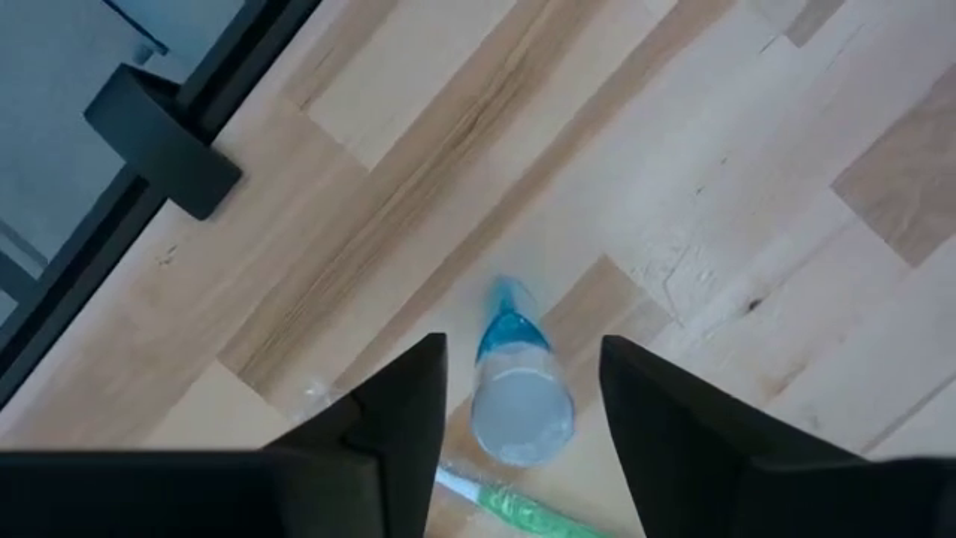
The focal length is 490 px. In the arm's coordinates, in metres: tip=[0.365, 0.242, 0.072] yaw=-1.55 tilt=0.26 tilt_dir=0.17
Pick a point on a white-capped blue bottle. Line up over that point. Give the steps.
White-capped blue bottle: at (523, 405)
Going straight down, the gripper lands at: (525, 353)
Offset right in the image ≈ 0.000 m
Offset up in the image ≈ -0.009 m
Image right, in the arm's axes = (cos(yaw), sin(yaw)) = (cos(-1.55), sin(-1.55)) = (0.021, -1.000)
Image up, in the arm's axes = (-sin(yaw), cos(yaw)) = (1.000, 0.021)
Move = offset right × image right + offset up × image up = 0.000 × (0.021, -1.000) + (-0.009) × (1.000, 0.021) = (-0.009, 0.000) m
Goal = tip + move = (0.365, 0.242) + (-0.009, 0.000) = (0.356, 0.242) m
Length of the move = √((-0.009)² + 0.000²) = 0.009 m
Lined up already (within 0.02 m)? 0.009 < 0.02, so yes
